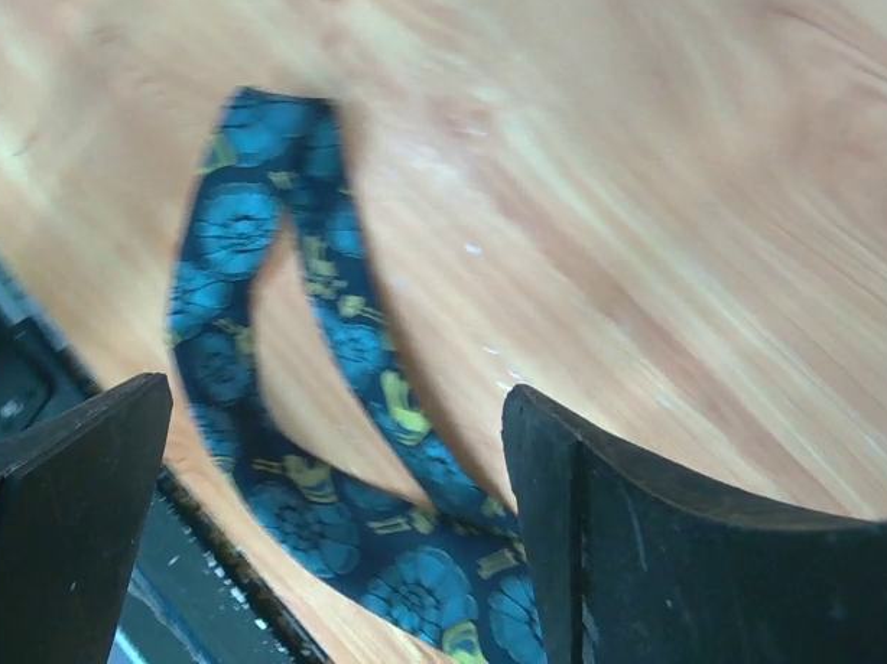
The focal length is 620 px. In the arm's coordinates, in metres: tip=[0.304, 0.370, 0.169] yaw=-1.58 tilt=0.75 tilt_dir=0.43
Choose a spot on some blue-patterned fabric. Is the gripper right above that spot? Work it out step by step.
Blue-patterned fabric: pixel (423, 562)
Going straight down, the gripper lands at: (468, 286)
Error right in the image: about -0.013 m
Error up in the image: about -0.131 m
Image right, in the arm's axes = (cos(yaw), sin(yaw)) = (cos(-1.58), sin(-1.58)) = (-0.009, -1.000)
Image up, in the arm's axes = (-sin(yaw), cos(yaw)) = (1.000, -0.009)
Move = error right * image right + error up * image up = -0.013 * (-0.009, -1.000) + (-0.131) * (1.000, -0.009) = (-0.131, 0.014) m
Goal = tip + move = (0.304, 0.370) + (-0.131, 0.014) = (0.173, 0.384) m
Length of the move = sqrt((-0.131)^2 + 0.014^2) = 0.132 m
Lined up (within 0.02 m)? 0.132 >= 0.02, so no
